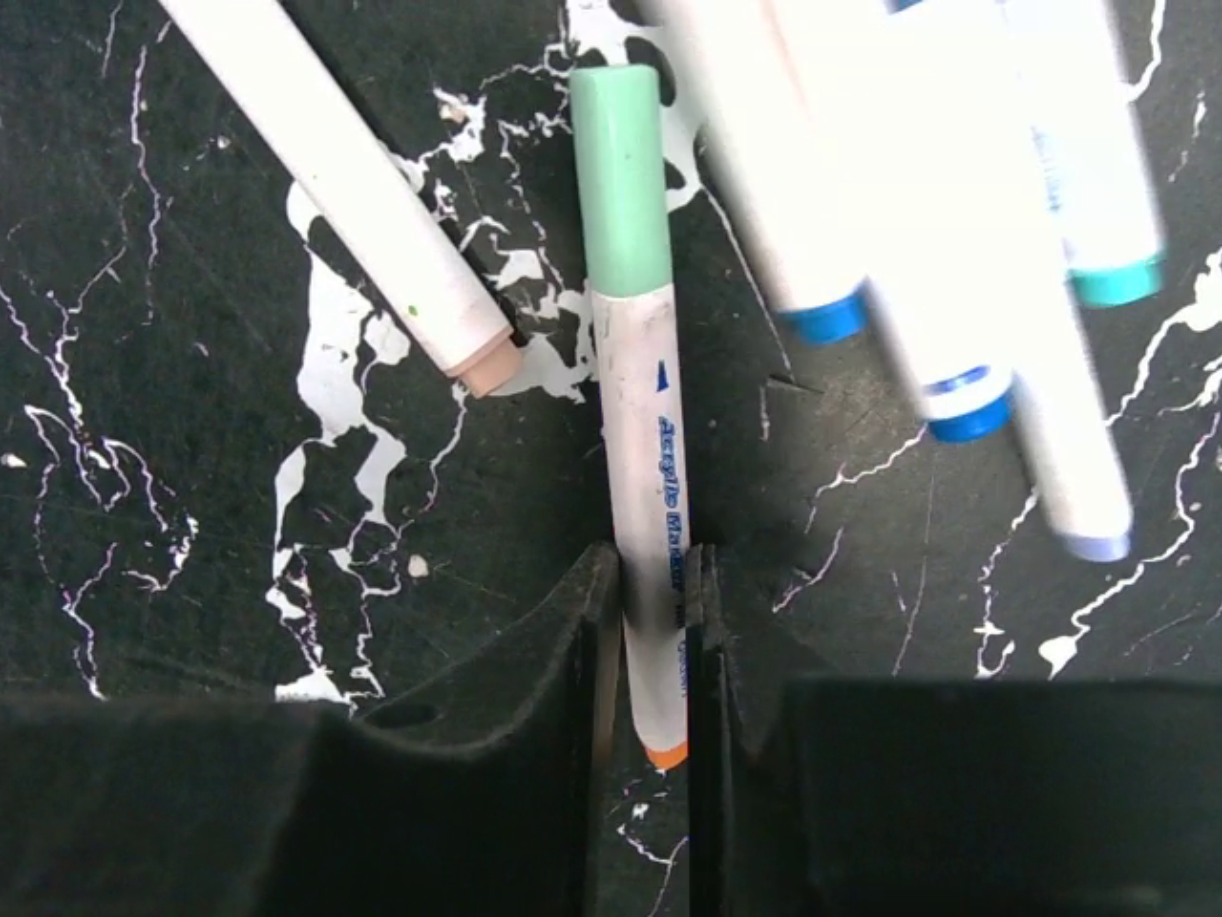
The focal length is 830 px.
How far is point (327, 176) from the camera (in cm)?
11.7
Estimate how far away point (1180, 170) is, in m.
0.121
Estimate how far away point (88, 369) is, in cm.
13.7
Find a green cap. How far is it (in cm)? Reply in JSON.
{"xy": [619, 161], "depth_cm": 11.1}
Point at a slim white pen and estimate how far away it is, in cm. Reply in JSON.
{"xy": [252, 48], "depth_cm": 11.0}
